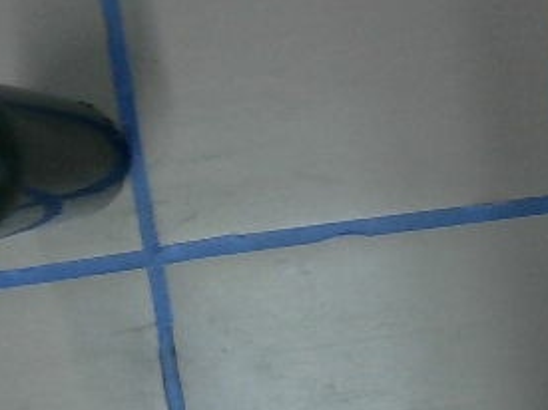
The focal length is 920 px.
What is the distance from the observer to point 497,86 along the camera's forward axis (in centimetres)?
48.5

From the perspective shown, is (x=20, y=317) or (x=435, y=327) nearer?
(x=435, y=327)

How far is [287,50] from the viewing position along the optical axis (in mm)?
500

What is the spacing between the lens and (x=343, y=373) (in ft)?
1.669

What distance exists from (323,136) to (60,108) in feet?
0.450

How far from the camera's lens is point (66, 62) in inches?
20.46

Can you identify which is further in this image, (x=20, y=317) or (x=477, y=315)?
(x=20, y=317)

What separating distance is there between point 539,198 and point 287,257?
140mm

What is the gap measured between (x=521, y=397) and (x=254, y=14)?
254mm

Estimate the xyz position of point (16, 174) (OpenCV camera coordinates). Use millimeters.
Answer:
(-101, -12, 376)

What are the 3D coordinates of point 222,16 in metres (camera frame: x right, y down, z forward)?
(-0.028, -0.102, 0.504)

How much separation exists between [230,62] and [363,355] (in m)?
0.176

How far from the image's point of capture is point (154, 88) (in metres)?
0.513

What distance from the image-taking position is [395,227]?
0.498 meters

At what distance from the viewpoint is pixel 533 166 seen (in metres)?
0.485

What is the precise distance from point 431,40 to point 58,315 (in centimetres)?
25.7

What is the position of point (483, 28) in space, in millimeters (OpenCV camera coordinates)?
(111, -94, 484)

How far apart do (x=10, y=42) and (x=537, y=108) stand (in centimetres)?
28.9

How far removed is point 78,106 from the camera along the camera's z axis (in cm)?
48.6

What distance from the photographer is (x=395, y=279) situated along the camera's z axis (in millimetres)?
500
